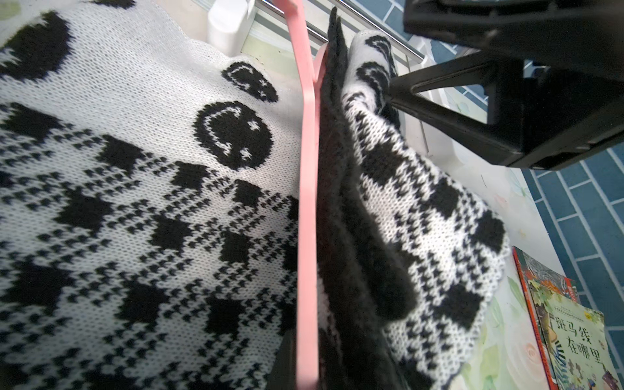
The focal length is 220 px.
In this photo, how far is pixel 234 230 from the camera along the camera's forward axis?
0.447 ft

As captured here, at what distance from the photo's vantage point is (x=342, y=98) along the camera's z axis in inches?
4.84

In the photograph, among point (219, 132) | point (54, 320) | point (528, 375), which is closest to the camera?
point (54, 320)

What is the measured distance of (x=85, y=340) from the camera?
94 mm

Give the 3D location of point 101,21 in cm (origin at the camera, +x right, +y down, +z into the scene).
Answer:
(-13.3, -11.5, 14.3)

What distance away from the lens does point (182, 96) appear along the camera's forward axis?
0.503ft

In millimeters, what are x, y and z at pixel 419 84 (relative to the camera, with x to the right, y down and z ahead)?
(68, -69, 129)

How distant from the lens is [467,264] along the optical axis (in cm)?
8.7

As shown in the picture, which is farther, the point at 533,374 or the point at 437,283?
the point at 533,374

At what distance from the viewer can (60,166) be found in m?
0.112

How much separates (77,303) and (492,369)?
367 millimetres

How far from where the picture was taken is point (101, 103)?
13.1cm

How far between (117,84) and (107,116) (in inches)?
0.91

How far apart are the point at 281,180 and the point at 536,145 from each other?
0.145 metres

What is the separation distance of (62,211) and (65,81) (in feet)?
0.245

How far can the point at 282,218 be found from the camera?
0.153m

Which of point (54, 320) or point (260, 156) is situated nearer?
point (54, 320)

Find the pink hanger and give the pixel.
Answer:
(309, 202)
